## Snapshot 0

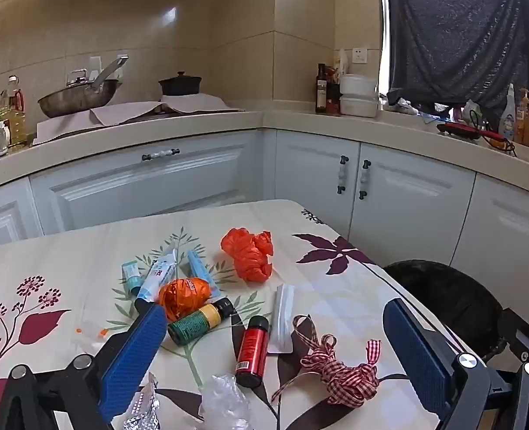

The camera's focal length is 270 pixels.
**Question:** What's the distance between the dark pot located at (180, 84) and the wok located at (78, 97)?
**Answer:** 427 millimetres

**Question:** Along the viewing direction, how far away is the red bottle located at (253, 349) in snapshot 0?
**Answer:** 202 millimetres

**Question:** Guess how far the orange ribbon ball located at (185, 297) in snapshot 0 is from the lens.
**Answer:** 248 millimetres

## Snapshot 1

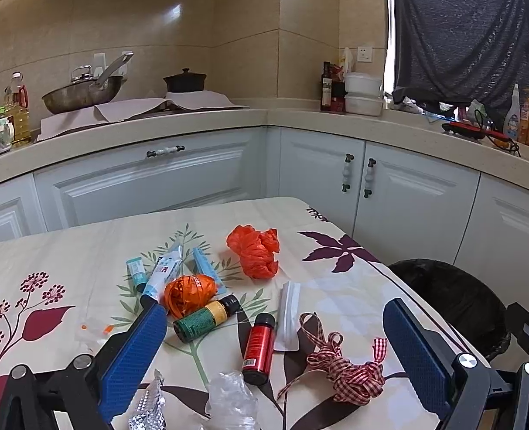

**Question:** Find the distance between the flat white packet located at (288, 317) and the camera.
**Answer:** 249 millimetres

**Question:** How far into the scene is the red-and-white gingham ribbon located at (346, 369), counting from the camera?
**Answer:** 176 millimetres

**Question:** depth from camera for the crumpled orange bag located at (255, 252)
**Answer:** 311 millimetres

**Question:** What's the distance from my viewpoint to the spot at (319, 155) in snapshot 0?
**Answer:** 830 millimetres

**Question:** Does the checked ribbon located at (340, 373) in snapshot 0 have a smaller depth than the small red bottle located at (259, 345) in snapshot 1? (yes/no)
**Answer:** Yes

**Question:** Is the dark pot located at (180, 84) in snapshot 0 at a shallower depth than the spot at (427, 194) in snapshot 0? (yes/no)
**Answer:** No

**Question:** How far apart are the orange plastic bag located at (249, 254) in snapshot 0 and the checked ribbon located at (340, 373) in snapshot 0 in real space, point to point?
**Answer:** 174 millimetres

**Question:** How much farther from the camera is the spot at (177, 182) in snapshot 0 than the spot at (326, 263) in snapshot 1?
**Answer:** 451 millimetres

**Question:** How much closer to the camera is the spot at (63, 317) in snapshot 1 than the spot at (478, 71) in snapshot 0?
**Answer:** 541 millimetres

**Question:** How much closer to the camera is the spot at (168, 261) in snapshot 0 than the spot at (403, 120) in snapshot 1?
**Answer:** 732 millimetres

